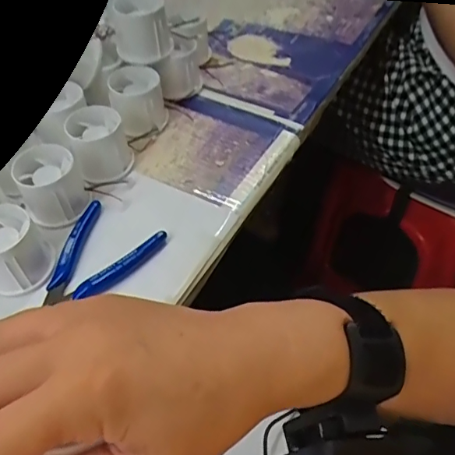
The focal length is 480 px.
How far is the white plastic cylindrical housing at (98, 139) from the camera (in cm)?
44.5
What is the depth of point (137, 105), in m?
0.460
